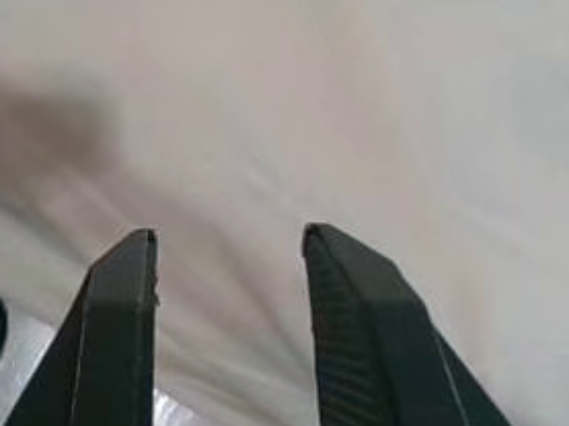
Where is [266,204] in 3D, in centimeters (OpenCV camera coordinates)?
(-0.5, -0.2, 19.9)

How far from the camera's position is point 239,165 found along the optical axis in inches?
7.72

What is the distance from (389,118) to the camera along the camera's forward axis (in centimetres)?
21.1

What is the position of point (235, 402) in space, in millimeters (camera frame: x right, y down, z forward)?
(-17, 61, 276)

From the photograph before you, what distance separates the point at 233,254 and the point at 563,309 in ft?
0.285

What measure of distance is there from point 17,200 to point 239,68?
2.79 inches

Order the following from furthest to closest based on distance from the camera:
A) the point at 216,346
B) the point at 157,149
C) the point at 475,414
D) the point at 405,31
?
1. the point at 216,346
2. the point at 405,31
3. the point at 157,149
4. the point at 475,414

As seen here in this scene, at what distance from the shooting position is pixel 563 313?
0.747 ft

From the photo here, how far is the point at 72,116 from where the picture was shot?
18.3 cm

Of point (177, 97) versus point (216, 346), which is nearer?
point (177, 97)

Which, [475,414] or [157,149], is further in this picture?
[157,149]

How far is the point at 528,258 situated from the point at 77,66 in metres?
0.124

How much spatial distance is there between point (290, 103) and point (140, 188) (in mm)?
41

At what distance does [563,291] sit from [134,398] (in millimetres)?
174

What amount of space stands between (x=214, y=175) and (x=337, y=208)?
0.104 feet

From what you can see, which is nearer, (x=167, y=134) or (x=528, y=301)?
(x=167, y=134)

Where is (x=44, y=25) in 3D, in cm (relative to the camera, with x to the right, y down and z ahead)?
(-5.3, -4.2, 17.7)

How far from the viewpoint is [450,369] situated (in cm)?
8.5

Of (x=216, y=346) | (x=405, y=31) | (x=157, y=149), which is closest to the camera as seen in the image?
(x=157, y=149)

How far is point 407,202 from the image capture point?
0.212 m

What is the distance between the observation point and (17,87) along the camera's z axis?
0.585 ft

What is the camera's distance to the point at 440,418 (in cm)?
7.9

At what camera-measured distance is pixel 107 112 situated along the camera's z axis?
184mm
